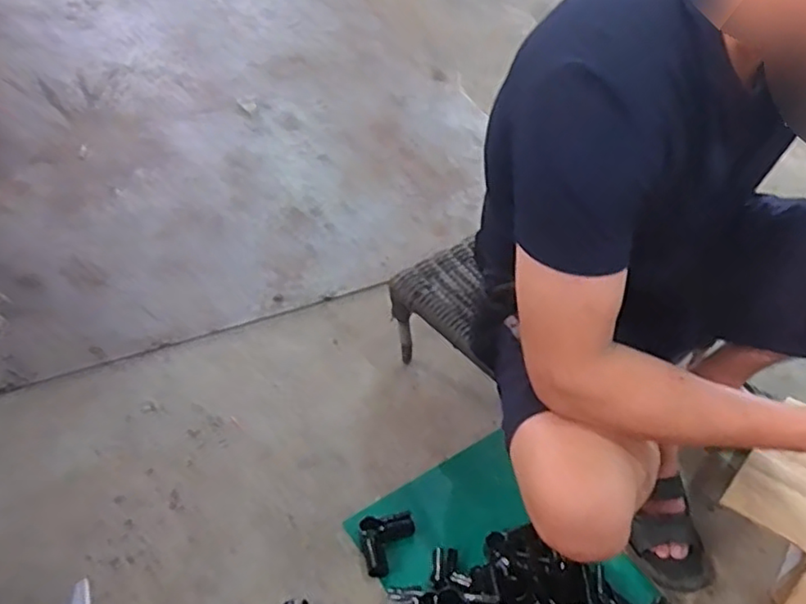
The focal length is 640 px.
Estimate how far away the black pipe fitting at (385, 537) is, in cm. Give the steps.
Edge pixels: (383, 516), (383, 579)
Real size ~ 9.1 cm
Apparent size = 579 - 516 = 63 px
Depth = focal length * real size / apparent size = 640 * 9.1 / 63 = 92.4 cm
